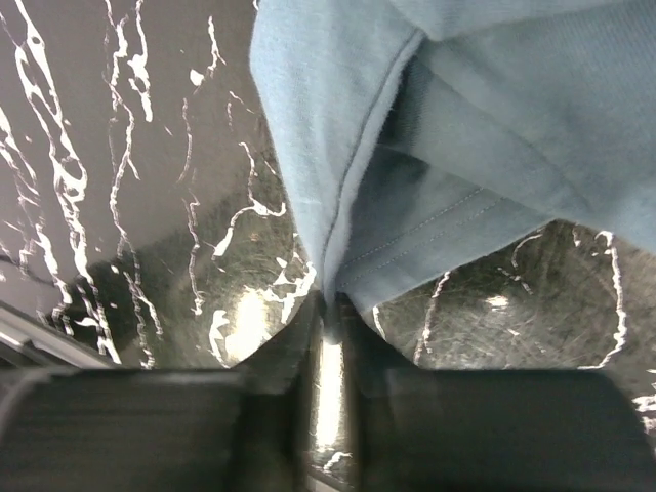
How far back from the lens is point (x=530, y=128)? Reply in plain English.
Looks like 4.3 inches.
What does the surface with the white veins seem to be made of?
It seems to be made of polished dark marble or a similar stone-like material.
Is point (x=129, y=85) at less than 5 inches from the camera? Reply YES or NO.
NO
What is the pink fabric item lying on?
The fabric is blue, not pink; it's on a dark, marble-like surface.
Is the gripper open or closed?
Closed, or nearly so, pinching the fabric.
